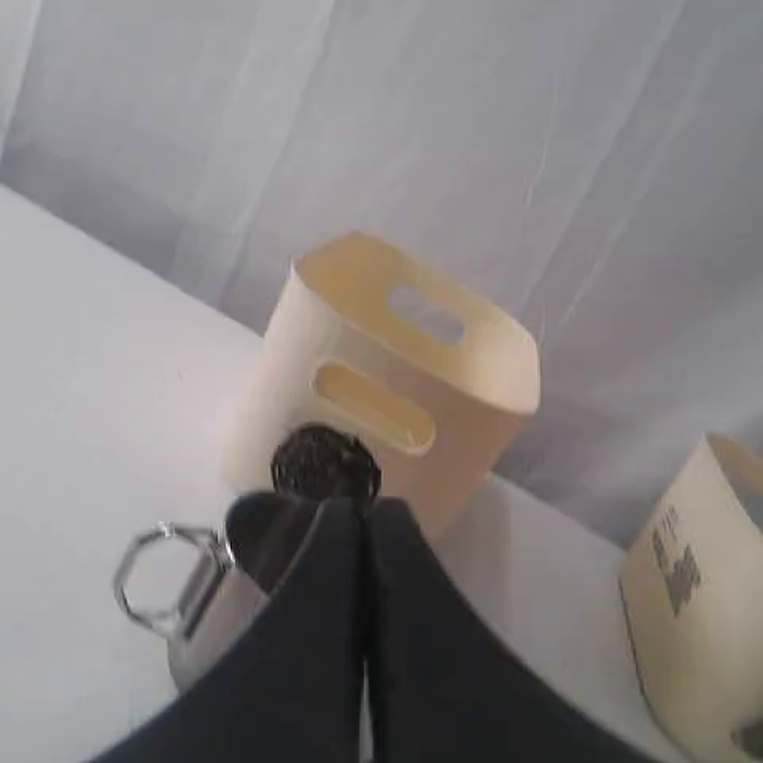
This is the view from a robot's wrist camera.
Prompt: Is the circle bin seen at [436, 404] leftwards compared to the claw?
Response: no

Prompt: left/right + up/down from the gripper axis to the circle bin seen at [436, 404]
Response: The gripper should go 0.047 m right and 0.120 m down.

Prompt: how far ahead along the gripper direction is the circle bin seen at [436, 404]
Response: I'd say 0.314 m.

